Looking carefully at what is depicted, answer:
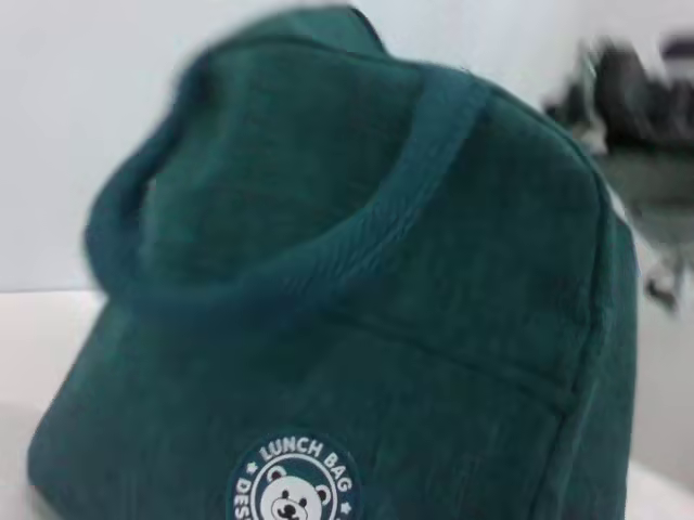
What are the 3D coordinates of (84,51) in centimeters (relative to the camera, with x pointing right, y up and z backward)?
(-16.1, 13.3, -42.0)

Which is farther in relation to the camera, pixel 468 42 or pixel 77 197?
pixel 468 42

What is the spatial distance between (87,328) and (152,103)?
0.169m

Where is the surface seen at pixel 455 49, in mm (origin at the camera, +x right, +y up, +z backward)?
(162, 299, -928)

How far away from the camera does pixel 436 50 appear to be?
0.870 m

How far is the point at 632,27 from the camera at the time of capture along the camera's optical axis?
1.397 metres

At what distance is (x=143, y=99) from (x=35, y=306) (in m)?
0.163

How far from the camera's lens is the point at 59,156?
43.9 cm

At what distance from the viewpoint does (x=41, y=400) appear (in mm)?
344

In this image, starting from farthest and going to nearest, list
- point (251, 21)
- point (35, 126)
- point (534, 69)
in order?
point (534, 69) → point (251, 21) → point (35, 126)

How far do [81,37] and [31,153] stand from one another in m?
0.079

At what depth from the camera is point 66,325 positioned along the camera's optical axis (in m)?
0.440

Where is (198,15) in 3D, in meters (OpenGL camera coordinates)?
(-0.103, 0.182, -0.488)

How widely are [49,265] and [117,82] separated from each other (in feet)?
0.454

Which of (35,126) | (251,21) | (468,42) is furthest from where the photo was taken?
(468,42)

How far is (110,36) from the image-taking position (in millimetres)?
430

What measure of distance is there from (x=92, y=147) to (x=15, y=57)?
8.6cm

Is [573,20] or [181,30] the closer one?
[181,30]

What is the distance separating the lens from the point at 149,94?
0.480 meters

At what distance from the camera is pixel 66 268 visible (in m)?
0.489

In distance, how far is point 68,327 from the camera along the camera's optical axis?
1.434 feet

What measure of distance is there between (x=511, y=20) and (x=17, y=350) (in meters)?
0.952

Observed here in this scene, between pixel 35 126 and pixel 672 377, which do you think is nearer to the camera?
pixel 35 126
